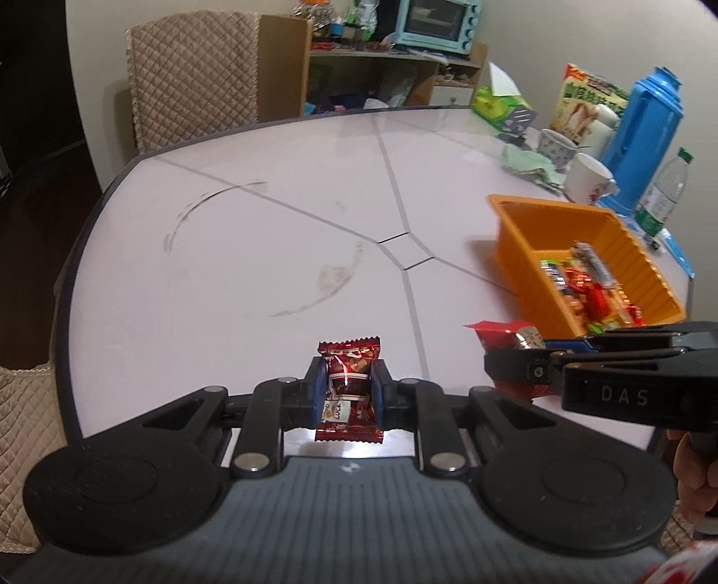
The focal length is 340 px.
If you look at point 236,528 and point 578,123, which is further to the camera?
point 578,123

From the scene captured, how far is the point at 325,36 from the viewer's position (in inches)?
38.09

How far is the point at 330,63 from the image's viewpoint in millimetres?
1265

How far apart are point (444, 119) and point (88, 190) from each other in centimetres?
197.8

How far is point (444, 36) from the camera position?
111.2 centimetres

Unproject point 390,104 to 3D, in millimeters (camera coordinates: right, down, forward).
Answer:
(175, -782, 1313)

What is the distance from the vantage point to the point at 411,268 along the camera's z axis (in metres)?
0.348

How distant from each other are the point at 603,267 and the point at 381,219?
0.318 meters

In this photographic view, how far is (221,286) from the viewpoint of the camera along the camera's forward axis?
0.983 ft

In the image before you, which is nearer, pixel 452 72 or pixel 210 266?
pixel 210 266

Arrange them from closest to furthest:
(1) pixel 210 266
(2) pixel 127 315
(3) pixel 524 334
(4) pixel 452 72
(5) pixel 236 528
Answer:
1. (5) pixel 236 528
2. (3) pixel 524 334
3. (2) pixel 127 315
4. (1) pixel 210 266
5. (4) pixel 452 72

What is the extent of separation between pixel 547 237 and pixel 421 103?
3.701ft

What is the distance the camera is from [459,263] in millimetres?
364

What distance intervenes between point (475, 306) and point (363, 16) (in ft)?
4.235

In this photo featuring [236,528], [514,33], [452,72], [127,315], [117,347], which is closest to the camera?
[236,528]

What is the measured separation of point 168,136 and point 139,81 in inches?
8.80

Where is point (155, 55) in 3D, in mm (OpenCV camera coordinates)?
(-588, -689, 706)

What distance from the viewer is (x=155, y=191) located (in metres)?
0.386

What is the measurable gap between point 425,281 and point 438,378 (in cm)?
10.8

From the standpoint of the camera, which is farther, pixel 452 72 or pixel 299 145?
pixel 452 72

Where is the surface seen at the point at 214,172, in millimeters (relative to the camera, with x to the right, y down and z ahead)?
(-190, -155, 424)

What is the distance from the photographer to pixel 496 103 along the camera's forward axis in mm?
688

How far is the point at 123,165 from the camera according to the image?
1.080 meters
